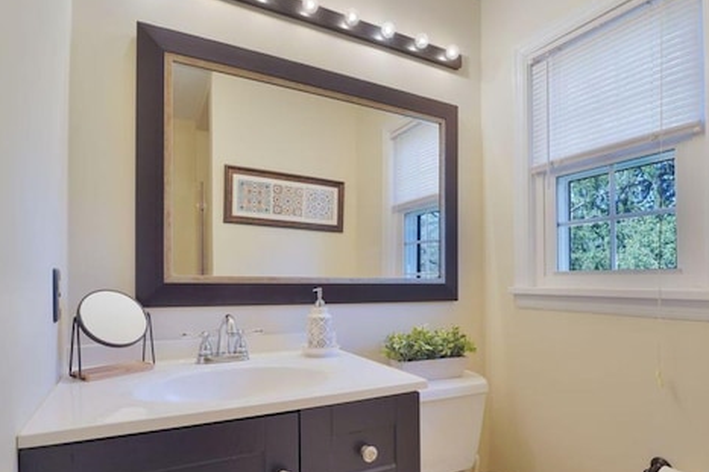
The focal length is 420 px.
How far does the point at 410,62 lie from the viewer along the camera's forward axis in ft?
6.16

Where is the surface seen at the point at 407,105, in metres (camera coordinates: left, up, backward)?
(-0.23, 0.55, -1.84)

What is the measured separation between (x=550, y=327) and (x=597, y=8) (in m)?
1.18

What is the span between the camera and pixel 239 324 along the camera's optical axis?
4.71ft

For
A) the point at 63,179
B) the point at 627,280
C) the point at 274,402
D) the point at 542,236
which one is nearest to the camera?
the point at 274,402

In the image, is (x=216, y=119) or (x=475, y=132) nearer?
(x=216, y=119)

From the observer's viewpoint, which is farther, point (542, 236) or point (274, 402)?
point (542, 236)

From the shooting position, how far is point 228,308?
1.43 metres

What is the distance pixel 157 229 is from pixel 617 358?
5.11 ft

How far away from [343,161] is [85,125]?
2.77 ft

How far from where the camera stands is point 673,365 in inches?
48.4

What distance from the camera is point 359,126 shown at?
1.74 metres

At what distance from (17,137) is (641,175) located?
1655mm

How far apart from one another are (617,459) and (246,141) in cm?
167

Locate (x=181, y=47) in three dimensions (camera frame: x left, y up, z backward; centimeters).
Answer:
(55, 60, -142)

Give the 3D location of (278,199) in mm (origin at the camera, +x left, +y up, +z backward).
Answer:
(270, 127, -1552)

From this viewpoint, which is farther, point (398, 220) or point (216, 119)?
point (398, 220)

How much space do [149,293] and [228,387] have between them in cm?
38

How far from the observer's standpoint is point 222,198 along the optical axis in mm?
1460

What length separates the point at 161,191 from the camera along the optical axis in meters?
1.36

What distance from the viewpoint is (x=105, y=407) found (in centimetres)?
88

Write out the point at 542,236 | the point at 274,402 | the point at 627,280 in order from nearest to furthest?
the point at 274,402 < the point at 627,280 < the point at 542,236

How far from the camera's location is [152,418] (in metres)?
0.81
